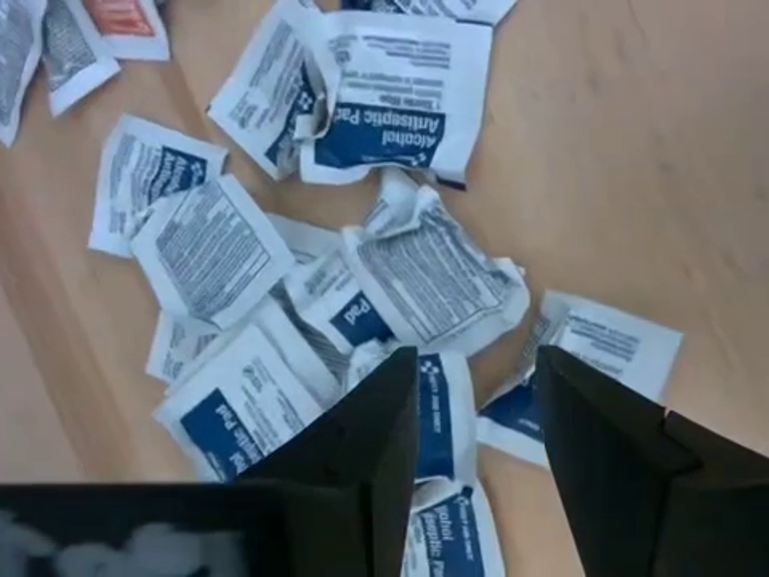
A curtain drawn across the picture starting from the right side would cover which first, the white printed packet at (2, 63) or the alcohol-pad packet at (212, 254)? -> the alcohol-pad packet
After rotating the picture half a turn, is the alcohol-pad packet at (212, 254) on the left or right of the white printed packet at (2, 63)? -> left
